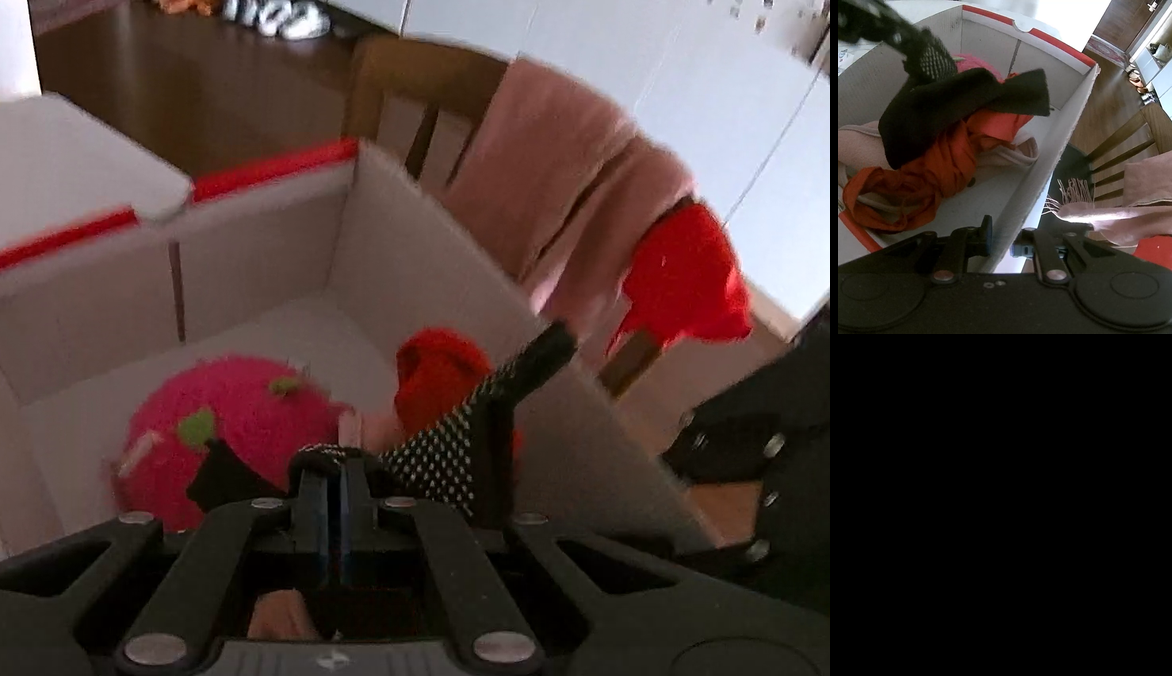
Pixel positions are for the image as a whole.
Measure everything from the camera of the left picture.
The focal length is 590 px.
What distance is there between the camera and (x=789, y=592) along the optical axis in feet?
0.463

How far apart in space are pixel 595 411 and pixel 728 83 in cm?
153.5

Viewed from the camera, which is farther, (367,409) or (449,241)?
(367,409)

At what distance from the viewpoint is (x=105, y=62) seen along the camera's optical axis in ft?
5.678

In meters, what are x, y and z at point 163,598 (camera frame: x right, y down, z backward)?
(-0.031, 0.033, -0.066)

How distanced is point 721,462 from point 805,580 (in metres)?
0.070

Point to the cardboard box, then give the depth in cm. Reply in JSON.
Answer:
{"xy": [257, 271], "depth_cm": 30.9}

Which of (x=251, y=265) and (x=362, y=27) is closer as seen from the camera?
(x=251, y=265)

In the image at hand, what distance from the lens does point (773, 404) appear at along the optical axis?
0.625ft

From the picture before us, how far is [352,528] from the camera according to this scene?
10.1 centimetres

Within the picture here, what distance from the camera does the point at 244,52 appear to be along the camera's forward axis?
193.2cm

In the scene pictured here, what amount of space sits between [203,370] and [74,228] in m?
0.081

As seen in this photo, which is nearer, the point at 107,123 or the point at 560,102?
the point at 560,102

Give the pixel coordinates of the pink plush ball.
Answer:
[225, 431]

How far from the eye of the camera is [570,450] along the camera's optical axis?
0.251 m

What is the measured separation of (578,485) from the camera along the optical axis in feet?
0.826

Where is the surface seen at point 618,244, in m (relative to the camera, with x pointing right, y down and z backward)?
(0.195, -0.086, -0.538)

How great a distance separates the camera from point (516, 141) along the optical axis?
1.844 ft

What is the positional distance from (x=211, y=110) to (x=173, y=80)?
246mm
